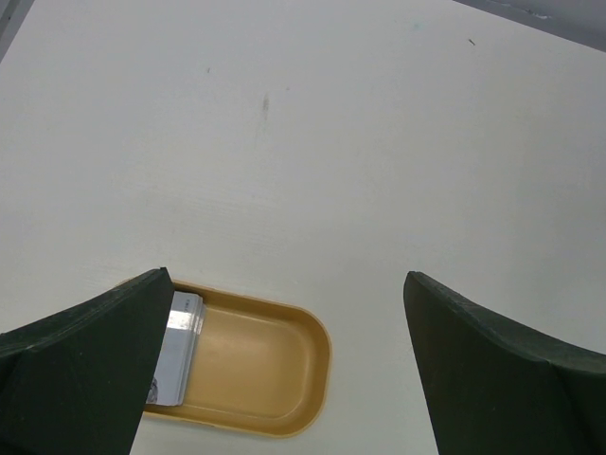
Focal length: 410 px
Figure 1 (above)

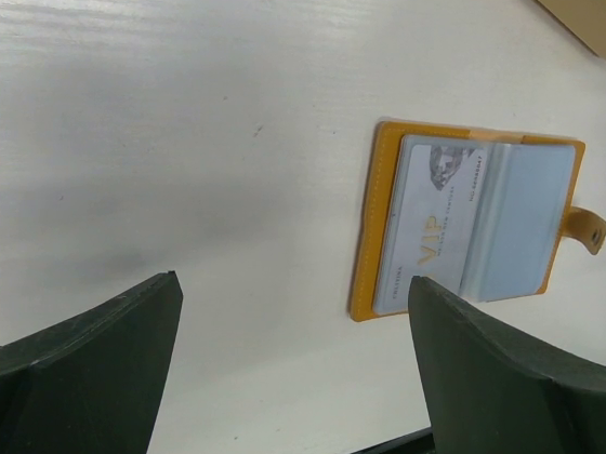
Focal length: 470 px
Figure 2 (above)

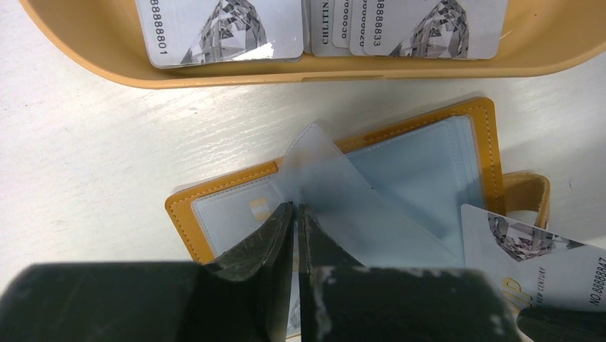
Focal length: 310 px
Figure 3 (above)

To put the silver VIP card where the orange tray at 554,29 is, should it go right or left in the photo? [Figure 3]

right

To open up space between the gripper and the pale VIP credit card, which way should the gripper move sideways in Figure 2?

left

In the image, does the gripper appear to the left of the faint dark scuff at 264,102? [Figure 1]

nope

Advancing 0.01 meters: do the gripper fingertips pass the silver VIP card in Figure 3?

nope

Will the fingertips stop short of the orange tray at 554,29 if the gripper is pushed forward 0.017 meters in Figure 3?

yep

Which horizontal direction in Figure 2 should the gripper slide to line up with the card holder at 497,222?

right

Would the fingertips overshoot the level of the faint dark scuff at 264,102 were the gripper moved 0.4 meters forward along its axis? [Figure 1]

yep

